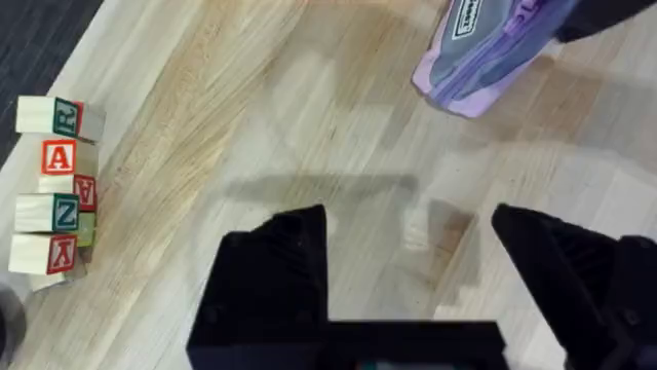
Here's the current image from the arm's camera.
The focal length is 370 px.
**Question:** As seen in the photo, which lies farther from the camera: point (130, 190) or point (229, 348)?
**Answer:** point (130, 190)

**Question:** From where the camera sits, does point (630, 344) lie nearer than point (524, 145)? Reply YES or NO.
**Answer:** YES

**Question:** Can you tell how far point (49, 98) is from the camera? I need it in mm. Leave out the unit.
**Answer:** 297

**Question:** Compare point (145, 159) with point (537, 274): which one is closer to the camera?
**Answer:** point (537, 274)

